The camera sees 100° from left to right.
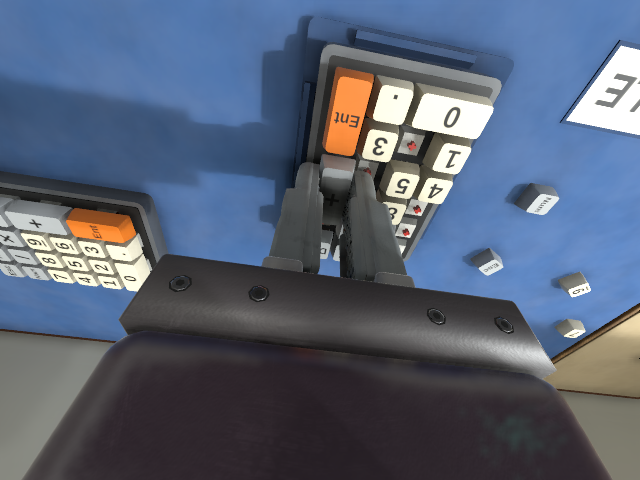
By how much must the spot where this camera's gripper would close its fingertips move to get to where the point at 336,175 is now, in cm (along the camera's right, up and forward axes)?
(0.1, 0.4, -1.8)

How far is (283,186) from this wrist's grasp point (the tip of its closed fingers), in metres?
0.05

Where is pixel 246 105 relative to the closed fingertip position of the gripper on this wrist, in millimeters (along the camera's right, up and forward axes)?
(-50, 51, 7)

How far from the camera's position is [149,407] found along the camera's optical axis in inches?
1.65

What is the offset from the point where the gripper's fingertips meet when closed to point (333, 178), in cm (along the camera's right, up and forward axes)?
(0.0, 0.2, -1.7)

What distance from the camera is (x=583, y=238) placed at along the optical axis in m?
0.21

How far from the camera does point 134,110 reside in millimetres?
162

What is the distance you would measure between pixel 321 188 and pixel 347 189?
0.01m

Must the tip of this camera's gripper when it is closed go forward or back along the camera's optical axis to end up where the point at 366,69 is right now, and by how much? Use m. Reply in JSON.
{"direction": "back", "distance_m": 0.023}

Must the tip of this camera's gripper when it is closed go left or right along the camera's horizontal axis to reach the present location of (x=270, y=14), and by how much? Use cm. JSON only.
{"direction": "left", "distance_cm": 3.1}

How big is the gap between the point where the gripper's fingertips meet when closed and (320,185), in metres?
0.01

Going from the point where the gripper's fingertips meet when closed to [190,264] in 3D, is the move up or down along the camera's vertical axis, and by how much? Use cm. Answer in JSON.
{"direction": "down", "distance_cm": 3.4}

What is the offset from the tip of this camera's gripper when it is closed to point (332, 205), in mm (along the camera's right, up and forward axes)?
(0, -10, -6)

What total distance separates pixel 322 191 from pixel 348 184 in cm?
1.4

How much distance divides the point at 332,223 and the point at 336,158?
36 millimetres

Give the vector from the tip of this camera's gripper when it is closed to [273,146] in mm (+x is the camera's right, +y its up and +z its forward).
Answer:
(-37, 32, 23)

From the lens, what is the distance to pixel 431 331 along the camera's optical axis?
62mm

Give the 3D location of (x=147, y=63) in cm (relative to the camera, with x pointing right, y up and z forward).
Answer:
(-9.4, 9.6, 14.6)

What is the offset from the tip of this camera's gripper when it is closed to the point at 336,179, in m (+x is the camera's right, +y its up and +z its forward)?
(0.002, 0.002, -0.017)

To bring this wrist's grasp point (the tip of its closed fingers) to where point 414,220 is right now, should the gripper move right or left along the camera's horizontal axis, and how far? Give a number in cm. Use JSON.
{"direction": "right", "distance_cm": 5.8}
